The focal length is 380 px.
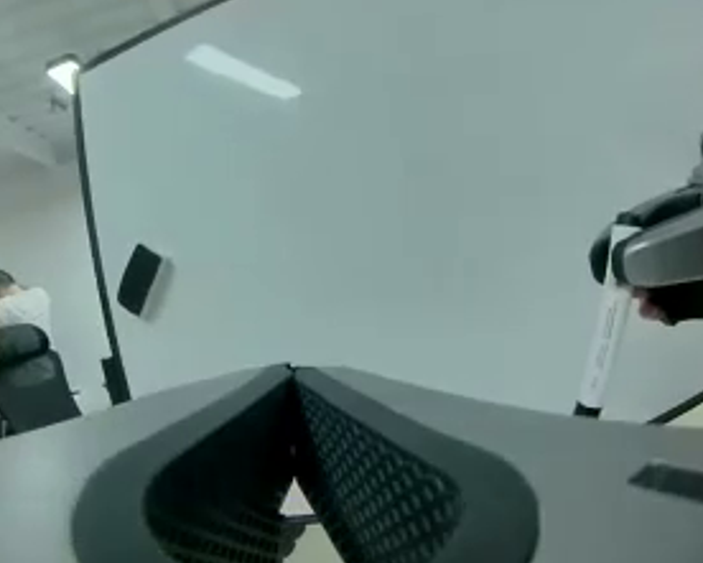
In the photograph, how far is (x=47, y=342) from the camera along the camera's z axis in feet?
5.218

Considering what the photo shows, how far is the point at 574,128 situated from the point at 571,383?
1.187 ft

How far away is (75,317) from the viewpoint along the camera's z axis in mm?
3296

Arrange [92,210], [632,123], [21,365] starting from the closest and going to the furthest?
[632,123] → [92,210] → [21,365]

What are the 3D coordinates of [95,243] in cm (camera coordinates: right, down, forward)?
(-46.2, -4.8, 60.9)

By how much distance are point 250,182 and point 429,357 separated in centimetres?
36.7

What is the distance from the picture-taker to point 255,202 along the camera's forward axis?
0.560 m

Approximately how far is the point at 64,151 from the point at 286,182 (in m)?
4.023

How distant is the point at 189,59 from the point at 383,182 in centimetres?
40.3

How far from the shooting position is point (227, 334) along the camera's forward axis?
0.591 m

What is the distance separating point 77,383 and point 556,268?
13.792 ft

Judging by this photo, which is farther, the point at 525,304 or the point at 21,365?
the point at 21,365

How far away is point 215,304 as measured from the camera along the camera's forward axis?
0.588m

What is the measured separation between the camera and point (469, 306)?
0.545 meters

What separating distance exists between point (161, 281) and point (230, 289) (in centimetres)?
12.6

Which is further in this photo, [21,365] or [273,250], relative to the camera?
[21,365]

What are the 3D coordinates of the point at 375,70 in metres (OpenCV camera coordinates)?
(0.044, -0.311, 0.514)

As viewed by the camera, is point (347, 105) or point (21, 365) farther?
point (21, 365)

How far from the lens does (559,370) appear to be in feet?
1.784

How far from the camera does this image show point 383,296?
0.556 metres

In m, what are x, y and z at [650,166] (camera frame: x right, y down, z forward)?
(0.448, -0.139, 0.490)

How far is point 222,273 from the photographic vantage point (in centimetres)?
57.9

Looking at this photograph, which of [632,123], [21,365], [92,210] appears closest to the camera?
[632,123]
